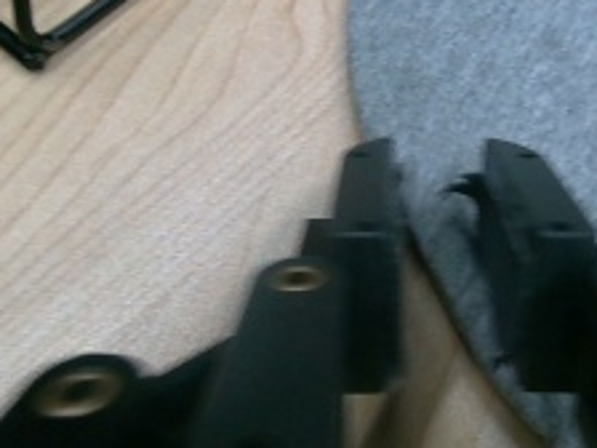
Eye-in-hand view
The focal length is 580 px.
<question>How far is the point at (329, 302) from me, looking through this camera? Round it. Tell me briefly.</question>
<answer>The camera is separated from the point at (329, 302) by 7 centimeters.</answer>
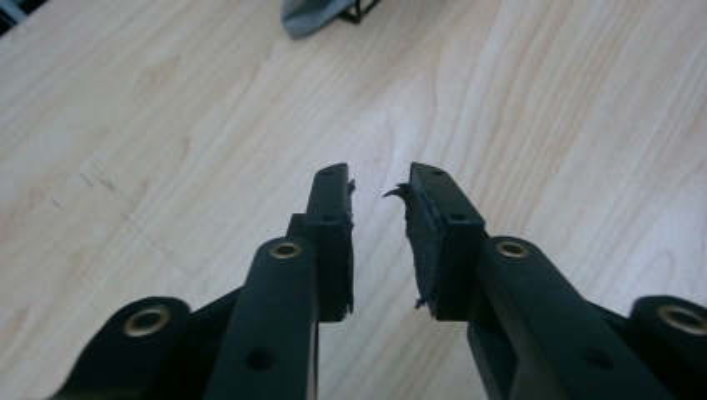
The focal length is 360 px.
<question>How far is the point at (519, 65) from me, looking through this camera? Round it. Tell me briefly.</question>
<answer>The camera is separated from the point at (519, 65) by 19 centimeters.</answer>
